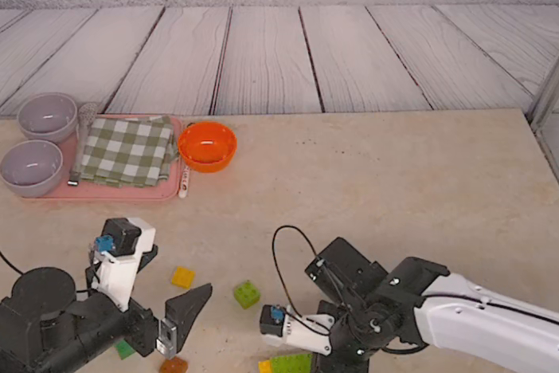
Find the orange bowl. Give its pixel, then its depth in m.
(210, 147), 1.144 m
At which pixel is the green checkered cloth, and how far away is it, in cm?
(137, 151), 116.6 cm
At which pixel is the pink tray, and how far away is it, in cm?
(72, 187), 111.4 cm
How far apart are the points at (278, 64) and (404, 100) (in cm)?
28.6
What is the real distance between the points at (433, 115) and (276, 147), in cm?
34.6
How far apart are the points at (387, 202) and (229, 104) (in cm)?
37.8
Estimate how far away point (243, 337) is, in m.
0.937
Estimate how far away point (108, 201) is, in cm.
110.9
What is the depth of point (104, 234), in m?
0.603
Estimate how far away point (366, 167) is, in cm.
116.1
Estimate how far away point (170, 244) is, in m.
1.046
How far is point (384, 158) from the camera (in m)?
1.171
